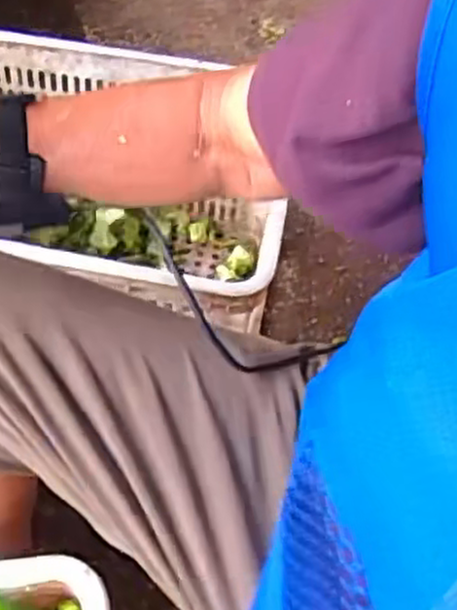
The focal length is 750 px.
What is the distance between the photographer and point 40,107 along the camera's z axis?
441 mm

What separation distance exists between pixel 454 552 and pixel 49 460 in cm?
32.2

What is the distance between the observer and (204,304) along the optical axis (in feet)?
2.398

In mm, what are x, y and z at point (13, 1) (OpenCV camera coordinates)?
(-451, -636, 1474)

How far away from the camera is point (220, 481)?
1.612 ft

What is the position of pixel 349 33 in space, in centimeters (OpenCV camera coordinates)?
(5.0, -11.4, 30.7)

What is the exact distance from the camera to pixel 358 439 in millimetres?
263

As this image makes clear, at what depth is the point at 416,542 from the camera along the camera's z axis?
0.745 ft

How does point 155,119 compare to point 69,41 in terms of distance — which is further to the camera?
point 69,41

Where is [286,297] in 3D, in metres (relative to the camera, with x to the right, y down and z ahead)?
(0.080, -0.014, 1.074)

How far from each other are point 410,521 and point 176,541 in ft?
0.892

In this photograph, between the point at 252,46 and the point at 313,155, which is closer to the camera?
the point at 313,155

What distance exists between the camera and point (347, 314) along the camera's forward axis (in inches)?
42.13

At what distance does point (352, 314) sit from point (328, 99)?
773mm

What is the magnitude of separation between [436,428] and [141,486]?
292 millimetres

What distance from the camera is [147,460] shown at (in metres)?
0.489

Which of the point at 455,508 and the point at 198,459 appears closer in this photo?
the point at 455,508

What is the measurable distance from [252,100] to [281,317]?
686mm

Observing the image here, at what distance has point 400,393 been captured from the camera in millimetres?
244

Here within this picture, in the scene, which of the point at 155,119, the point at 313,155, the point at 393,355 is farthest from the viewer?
the point at 155,119

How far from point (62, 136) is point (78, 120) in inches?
0.57

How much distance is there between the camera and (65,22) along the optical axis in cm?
149.3

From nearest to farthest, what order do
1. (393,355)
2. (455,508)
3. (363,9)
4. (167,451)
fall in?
(455,508)
(393,355)
(363,9)
(167,451)
